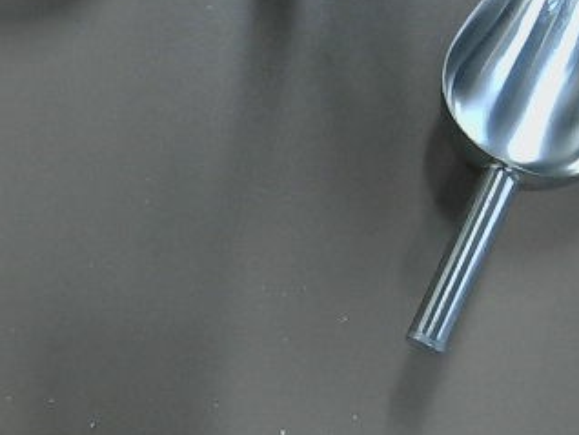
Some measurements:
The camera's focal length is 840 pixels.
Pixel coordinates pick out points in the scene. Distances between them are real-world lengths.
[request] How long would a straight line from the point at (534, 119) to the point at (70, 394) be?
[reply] around 0.273 metres
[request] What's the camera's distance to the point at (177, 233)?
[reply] around 0.441 metres
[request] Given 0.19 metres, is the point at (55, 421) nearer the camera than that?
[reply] no
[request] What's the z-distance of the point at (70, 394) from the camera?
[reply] around 0.423 metres
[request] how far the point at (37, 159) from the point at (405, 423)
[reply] around 0.237 metres
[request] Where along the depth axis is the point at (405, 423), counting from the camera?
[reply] around 0.424 metres
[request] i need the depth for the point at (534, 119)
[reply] around 0.433 metres
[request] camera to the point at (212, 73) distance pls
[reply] around 0.459 metres
